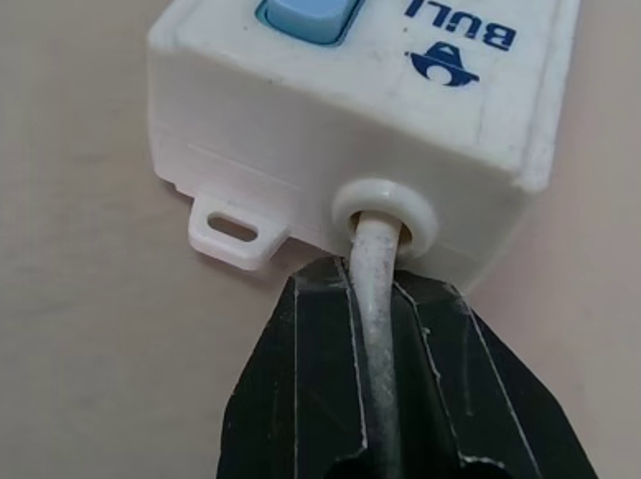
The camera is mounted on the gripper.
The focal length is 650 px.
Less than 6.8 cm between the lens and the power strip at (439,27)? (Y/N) N
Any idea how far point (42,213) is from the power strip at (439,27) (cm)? 7.3 cm
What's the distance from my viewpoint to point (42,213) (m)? 0.110 m
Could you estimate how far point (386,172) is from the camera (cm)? 9.1 cm
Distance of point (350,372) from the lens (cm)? 6.8 cm
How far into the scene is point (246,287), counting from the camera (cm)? 11.8 cm
